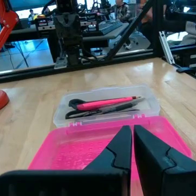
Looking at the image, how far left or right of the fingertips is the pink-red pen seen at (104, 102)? left 0.034 m
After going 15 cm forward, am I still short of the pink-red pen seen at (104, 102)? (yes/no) yes
